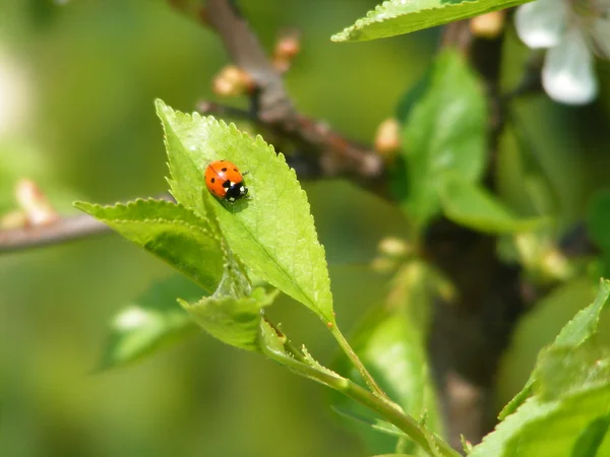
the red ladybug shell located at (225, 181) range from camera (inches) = 7.3
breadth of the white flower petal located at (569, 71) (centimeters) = 0.9
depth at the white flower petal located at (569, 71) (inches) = 9.6
